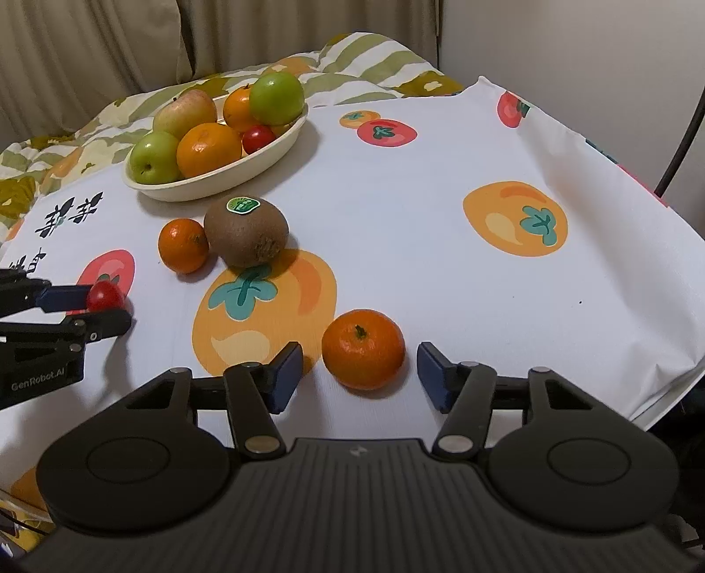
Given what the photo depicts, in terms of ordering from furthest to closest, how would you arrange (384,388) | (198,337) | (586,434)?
(198,337)
(384,388)
(586,434)

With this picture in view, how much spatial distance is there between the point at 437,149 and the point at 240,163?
0.585 feet

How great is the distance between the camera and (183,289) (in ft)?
0.658

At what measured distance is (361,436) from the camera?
0.460ft

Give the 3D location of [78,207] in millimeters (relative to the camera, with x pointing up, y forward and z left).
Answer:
(77, 285, 337)

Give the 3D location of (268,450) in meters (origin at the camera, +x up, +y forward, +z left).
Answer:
(-0.035, 0.056, 0.017)

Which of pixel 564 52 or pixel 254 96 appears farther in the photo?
pixel 564 52

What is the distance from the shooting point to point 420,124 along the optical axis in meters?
0.325

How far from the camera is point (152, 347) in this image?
0.172 m

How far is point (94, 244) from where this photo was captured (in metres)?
0.238

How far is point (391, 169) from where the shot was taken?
27.0 centimetres

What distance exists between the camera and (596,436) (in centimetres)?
4.9

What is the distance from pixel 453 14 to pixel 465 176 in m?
1.205

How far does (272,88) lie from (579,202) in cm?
27.4

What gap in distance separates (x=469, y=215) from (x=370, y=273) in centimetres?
9.1

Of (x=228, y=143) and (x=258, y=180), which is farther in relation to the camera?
(x=258, y=180)

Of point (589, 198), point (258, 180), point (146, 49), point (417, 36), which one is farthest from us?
point (417, 36)

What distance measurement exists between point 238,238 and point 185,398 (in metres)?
0.125

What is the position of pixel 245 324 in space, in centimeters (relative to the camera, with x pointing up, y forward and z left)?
(-3.1, 18.3, 6.5)

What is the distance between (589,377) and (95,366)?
309 millimetres

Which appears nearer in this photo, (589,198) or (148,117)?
(589,198)

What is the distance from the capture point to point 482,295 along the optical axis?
7.38 inches

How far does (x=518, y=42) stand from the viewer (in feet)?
2.367
